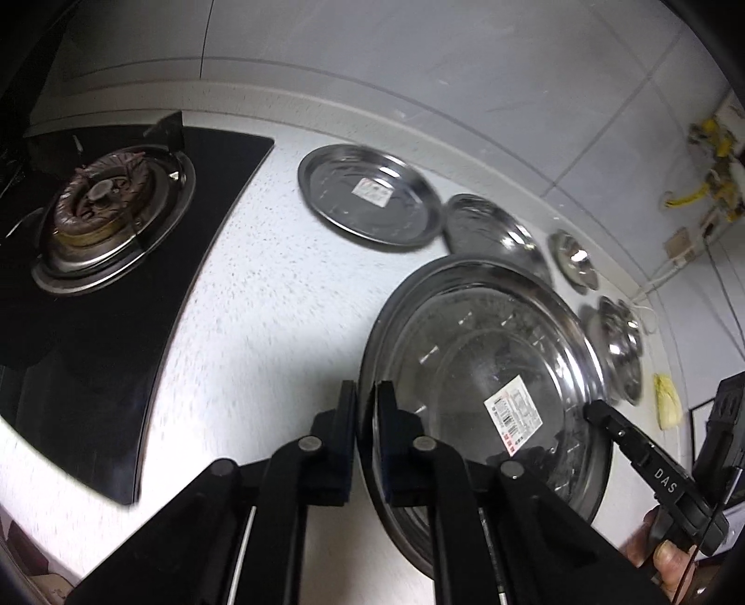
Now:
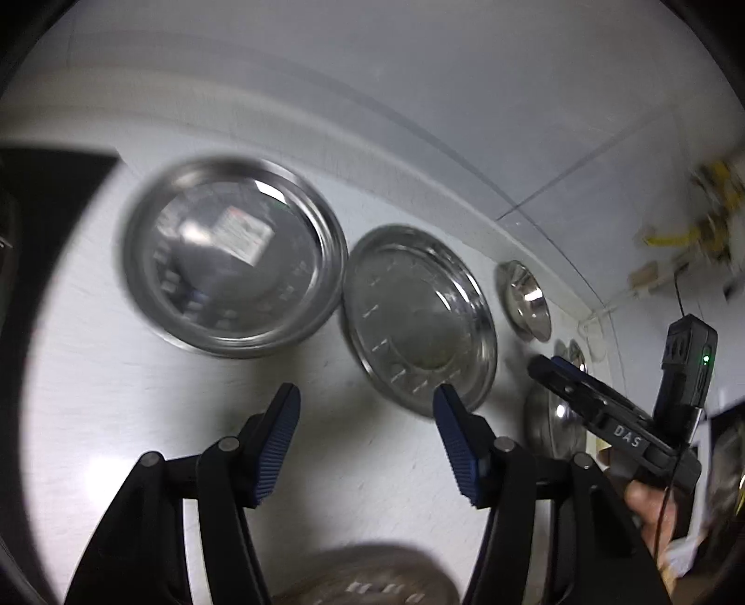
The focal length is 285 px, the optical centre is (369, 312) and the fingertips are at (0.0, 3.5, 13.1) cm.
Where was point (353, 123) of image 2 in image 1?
[433, 129]
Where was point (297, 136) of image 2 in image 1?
[398, 138]
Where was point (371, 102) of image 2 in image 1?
[442, 113]
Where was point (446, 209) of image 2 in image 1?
[502, 189]
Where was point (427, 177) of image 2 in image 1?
[485, 164]
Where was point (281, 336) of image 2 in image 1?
[408, 242]
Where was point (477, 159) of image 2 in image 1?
[518, 148]
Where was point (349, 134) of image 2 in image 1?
[431, 136]
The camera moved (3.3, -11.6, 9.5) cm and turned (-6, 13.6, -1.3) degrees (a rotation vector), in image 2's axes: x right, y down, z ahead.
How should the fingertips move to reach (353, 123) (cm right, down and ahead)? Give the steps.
Match in image 1: (433, 129)
Lens distortion: too large to triangulate
Estimated depth ≈ 22.7 cm
Right of the camera ≈ -1.5 cm
Down from the camera ≈ -18.0 cm
From the fingertips = (right, down, depth) - fingertips = (-1.5, -18.0, 22.7) - (0.0, 3.5, 13.1) = (-1.5, -21.5, 9.6) cm
Between the fingers? no
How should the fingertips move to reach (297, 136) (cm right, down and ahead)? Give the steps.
Match in image 1: (398, 138)
Lens distortion: too large to triangulate
Estimated depth ≈ 22.7 cm
Right of the camera ≈ -6.9 cm
Down from the camera ≈ -16.7 cm
From the fingertips = (right, down, depth) - fingertips = (-6.9, -16.7, 22.7) - (0.0, 3.5, 13.1) = (-6.9, -20.2, 9.6) cm
Between the fingers? no
